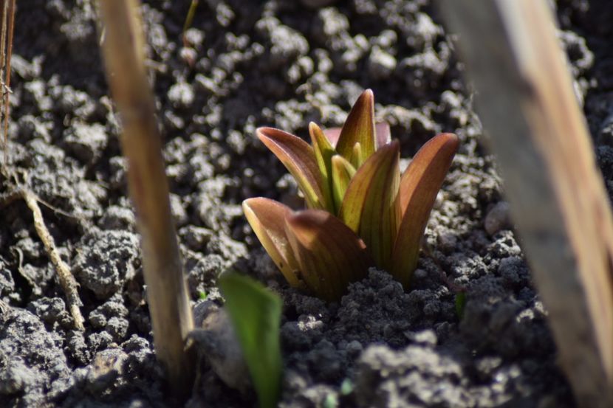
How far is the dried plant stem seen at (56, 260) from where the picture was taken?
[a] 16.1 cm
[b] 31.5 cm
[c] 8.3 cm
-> [b] 31.5 cm
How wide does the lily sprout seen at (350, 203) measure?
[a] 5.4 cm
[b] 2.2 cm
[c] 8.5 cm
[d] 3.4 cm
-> [a] 5.4 cm
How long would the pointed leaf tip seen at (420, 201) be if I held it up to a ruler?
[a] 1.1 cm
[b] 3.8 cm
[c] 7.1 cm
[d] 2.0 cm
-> [b] 3.8 cm
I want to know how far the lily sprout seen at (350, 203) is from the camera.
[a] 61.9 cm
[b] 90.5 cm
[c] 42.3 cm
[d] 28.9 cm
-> [d] 28.9 cm
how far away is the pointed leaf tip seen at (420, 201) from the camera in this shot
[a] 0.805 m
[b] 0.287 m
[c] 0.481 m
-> [b] 0.287 m
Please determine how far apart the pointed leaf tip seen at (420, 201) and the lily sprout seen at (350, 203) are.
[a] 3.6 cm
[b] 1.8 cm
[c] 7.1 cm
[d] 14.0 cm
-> [b] 1.8 cm
